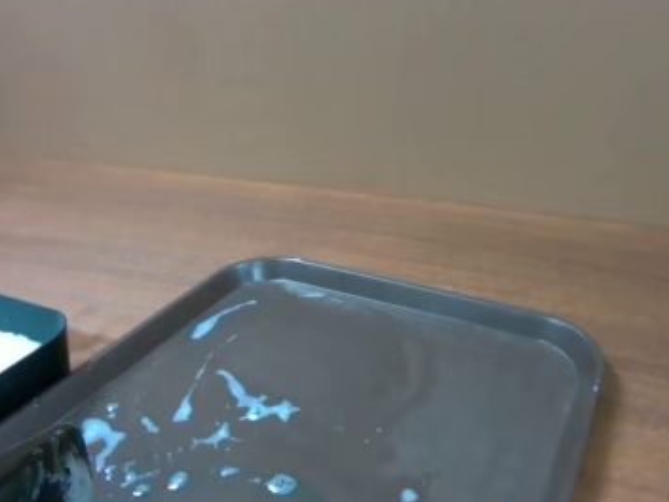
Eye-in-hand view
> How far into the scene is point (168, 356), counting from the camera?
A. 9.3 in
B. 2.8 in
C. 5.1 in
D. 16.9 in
D
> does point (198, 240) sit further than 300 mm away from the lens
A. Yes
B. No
A
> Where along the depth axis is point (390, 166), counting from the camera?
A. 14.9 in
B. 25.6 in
B
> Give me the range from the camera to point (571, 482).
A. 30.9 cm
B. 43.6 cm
A
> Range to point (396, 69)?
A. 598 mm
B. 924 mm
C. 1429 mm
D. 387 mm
A
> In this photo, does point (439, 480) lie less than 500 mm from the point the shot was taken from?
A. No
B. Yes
B
